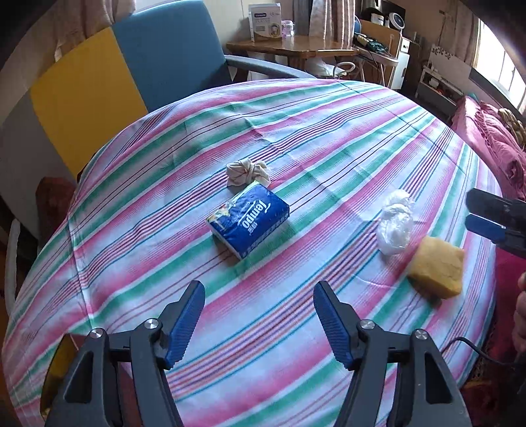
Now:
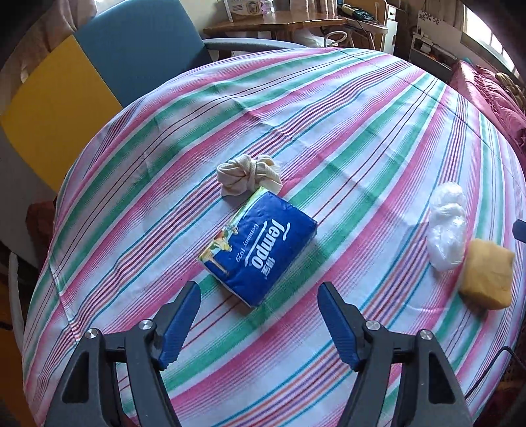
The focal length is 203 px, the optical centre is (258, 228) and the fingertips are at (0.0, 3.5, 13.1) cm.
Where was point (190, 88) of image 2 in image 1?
[213, 104]
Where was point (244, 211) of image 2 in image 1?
[241, 194]
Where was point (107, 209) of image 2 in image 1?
[135, 184]
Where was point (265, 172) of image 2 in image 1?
[259, 172]
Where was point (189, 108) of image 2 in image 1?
[211, 120]
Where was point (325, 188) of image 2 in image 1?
[301, 188]
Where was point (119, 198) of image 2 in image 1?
[147, 178]
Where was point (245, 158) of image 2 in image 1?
[247, 161]
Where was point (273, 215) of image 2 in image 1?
[260, 198]
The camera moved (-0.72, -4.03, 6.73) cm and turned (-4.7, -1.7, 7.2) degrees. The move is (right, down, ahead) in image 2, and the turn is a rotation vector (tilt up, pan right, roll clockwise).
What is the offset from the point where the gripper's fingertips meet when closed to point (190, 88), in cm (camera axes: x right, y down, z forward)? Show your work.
Same point in image 1: (213, 104)
Lens distortion: too large to triangulate
Depth by eye ≈ 19.8 cm
Right of the camera ≈ -8.5 cm
Down from the camera ≈ -17.6 cm
Offset = (right, down, depth) - fingertips = (-8.5, -17.6, 19.8) - (0.0, 3.5, 13.1) = (-8.5, -21.1, 6.7) cm
Between the fingers? no
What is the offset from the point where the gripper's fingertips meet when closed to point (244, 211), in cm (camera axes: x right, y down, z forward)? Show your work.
Same point in image 1: (241, 194)
Lens distortion: small
Corrected for the turn = (241, 194) rotated by (4.7, 1.7, -7.2) degrees = (242, 179)
Disparity in y = 179 - 211 = -32 px
Pixels from centre = 179 - 228 = -49 px
Depth = (focal length · move down - pixels from centre · move ahead) / disparity = (203 · (-4.03) - (-49) · 6.73) / (-32) = (-818.09 - (-329.77)) / (-32) = -488.32 / (-32) = 15.3 cm
Right of the camera = (x - centre x) · depth / focal length = (244 - 258) · 15.3 / 203 = -1.1 cm
Down from the camera = (y - centre y) · depth / focal length = (211 - 228) · 15.3 / 203 = -1.3 cm
Offset = (right, down, depth) - fingertips = (-1.1, -1.3, 15.3) - (0.0, 3.5, 13.1) = (-1.1, -4.8, 2.2) cm
Between the fingers? no
